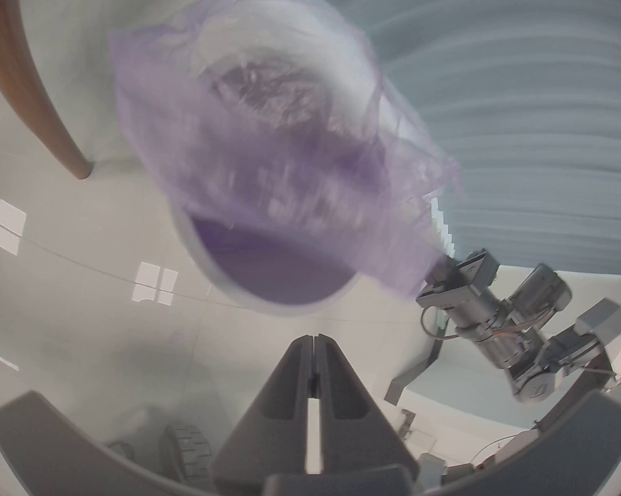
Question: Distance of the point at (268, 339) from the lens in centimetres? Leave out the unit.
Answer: 44.3

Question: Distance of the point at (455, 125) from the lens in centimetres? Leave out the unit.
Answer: 61.3

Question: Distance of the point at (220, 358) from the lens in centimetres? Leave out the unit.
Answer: 35.8

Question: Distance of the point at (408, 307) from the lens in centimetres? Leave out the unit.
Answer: 109.1

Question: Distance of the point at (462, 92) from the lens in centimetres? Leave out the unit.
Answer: 45.6

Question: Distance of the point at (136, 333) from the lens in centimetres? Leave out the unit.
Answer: 25.1

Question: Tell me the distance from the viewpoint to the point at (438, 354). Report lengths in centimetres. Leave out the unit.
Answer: 173.7

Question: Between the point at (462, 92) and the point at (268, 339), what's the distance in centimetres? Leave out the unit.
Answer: 92.5

